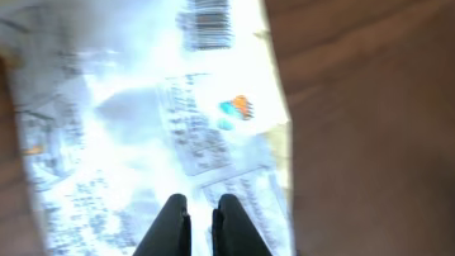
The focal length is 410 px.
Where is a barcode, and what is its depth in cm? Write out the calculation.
Pixel: (208, 29)
Endpoints: (186, 19), (229, 16)
Span in pixels = √((229 − 186)² + (19 − 16)²) = 43 px
True span ≈ 1.7 cm
Distance = focal length × true span / span in pixels = 410 × 1.7 / 43 = 16.2 cm
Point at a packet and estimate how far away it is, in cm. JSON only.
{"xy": [126, 32], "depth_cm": 14.7}
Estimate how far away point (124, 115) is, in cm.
15.3
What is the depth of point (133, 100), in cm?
15.4
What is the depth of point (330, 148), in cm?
23.9
